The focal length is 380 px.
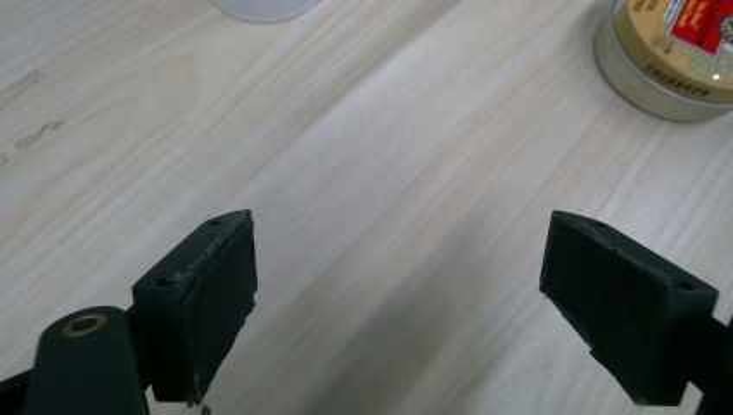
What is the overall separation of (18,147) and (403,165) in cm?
15.2

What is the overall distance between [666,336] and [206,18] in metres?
0.196

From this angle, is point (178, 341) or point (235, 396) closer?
point (178, 341)

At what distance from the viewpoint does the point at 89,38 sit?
163 millimetres

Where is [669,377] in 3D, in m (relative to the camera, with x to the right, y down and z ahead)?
(0.054, 0.030, 0.066)

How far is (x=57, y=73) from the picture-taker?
157 mm

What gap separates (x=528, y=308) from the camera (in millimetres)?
134

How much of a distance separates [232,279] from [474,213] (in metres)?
0.095

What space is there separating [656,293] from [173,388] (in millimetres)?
87

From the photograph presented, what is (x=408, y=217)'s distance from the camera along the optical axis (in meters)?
0.143

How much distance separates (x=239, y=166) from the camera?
147 millimetres

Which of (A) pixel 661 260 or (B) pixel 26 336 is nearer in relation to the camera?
(A) pixel 661 260

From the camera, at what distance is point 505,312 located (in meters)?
0.133

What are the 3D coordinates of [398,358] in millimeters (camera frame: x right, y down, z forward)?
(11, 51, 127)

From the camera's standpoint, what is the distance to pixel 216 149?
14.9 centimetres

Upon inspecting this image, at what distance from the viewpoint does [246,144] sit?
0.493 feet

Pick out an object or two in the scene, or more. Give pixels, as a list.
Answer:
- clear box (261, 9)

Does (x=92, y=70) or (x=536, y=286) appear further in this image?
(x=92, y=70)
